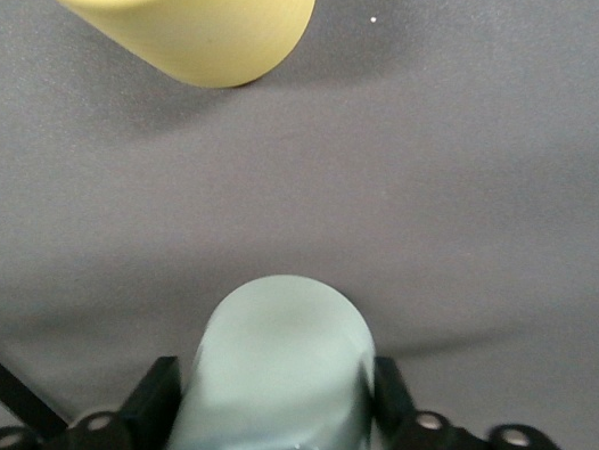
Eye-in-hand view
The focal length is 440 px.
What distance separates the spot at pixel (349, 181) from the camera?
6.9 in
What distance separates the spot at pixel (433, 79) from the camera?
6.5 in
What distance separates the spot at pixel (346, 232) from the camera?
7.1 in
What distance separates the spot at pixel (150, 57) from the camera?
5.0 in
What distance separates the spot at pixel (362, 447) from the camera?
4.8 in
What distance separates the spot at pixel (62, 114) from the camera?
6.8 in
